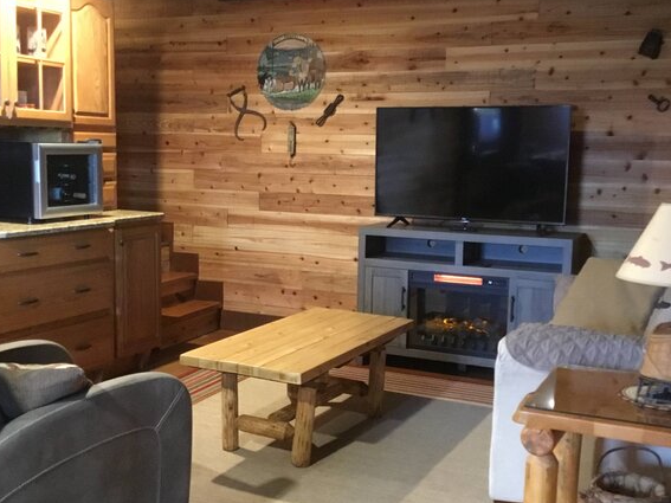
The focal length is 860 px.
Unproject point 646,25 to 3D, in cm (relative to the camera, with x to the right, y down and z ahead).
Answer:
(173, -126, 483)

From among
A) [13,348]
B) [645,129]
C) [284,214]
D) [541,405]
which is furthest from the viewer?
[284,214]

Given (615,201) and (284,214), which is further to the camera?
(284,214)

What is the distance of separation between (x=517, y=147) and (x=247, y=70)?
6.60ft

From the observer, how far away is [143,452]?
102 inches

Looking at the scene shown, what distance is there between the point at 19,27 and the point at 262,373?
8.32ft

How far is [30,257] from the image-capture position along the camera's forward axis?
4.19 metres

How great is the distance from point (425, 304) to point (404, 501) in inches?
83.3

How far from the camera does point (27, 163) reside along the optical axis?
14.3 feet

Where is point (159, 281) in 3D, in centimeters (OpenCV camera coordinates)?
(-107, 18, 516)

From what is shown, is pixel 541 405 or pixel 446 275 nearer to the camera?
pixel 541 405

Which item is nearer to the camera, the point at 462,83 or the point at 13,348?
the point at 13,348

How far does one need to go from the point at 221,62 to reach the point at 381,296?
2.06 metres

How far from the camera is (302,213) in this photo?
586cm

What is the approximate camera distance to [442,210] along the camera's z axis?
5.19 m

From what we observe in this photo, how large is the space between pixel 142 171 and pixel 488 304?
2.77 meters

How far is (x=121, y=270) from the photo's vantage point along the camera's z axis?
4.81 meters

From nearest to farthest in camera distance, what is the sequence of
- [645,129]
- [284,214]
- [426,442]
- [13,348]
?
[13,348] → [426,442] → [645,129] → [284,214]

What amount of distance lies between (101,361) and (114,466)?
2.29 metres

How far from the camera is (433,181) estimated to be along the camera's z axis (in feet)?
17.0

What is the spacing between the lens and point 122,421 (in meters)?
2.52

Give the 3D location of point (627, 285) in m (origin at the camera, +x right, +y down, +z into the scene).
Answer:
(1.32, 0.16, 3.92)

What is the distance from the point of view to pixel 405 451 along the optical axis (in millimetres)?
3785
